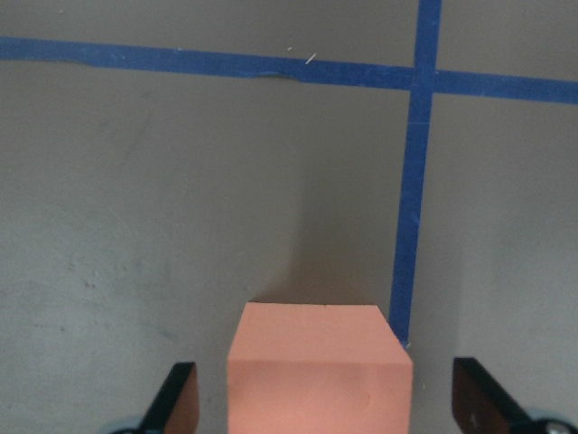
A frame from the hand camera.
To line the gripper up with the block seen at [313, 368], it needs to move 0.4cm to the left.
